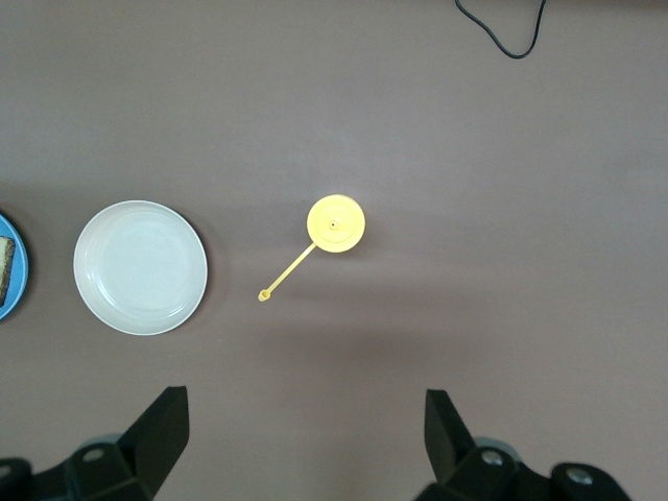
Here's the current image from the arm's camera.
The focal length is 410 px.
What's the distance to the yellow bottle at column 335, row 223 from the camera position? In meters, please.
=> about 0.425 m
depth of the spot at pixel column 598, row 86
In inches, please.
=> about 22.3 in
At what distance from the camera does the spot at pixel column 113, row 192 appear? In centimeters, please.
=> about 59.9 cm
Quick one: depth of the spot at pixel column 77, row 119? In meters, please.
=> about 0.591 m
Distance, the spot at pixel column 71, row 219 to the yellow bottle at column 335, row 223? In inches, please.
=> about 17.3 in
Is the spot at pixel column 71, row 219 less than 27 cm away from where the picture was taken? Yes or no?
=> no
